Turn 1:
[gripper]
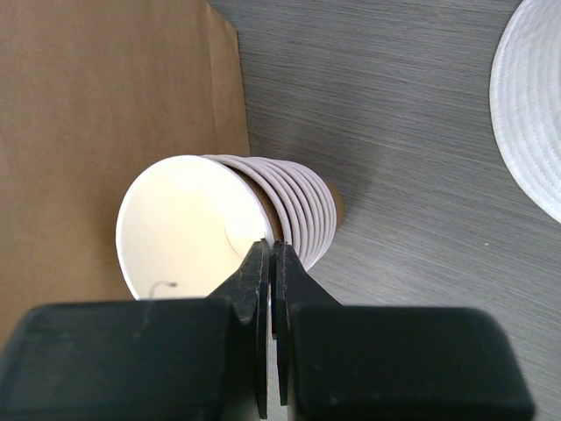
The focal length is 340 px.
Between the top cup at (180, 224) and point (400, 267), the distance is 221 mm.
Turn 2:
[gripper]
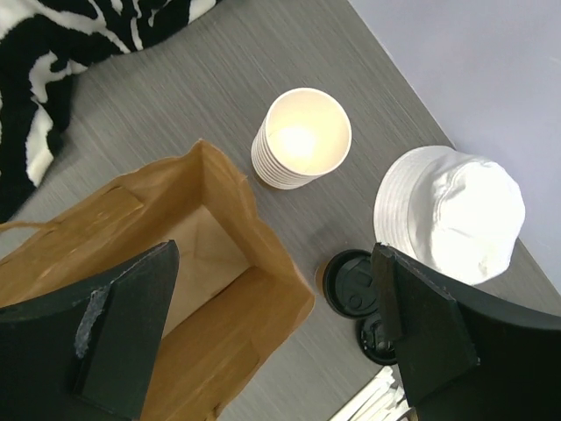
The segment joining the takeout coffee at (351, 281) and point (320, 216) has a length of 137 mm.
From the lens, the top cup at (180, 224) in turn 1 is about 191 mm away.
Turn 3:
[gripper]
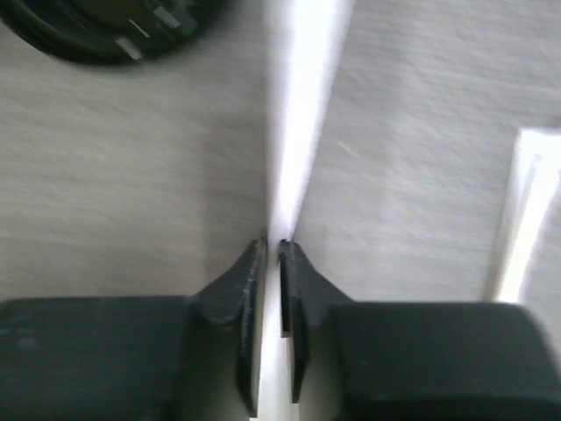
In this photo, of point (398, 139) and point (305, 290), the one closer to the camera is point (305, 290).
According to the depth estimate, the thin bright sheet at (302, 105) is 134 mm from the camera.
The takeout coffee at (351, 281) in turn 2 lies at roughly 426 mm from the camera.
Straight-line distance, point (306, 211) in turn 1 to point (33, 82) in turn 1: 146 mm.
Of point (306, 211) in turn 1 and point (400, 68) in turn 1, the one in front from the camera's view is point (306, 211) in turn 1.
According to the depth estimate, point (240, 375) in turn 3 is 64 mm from the camera.
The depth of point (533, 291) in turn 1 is 285 mm.
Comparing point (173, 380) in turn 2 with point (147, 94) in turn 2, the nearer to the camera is point (173, 380) in turn 2.
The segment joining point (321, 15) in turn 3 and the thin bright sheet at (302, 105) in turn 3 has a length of 32 mm.
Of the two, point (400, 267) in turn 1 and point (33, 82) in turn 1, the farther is point (400, 267) in turn 1.
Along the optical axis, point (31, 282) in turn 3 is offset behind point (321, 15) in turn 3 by 31 mm.
